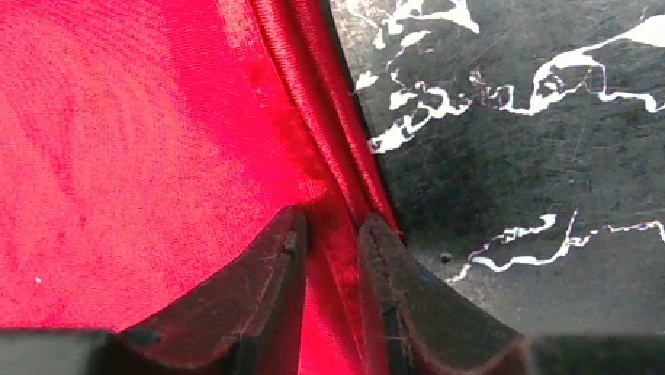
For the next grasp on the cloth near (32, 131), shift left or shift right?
Left
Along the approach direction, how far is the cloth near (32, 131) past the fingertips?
2.3 cm
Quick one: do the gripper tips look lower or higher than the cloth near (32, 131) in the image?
Lower
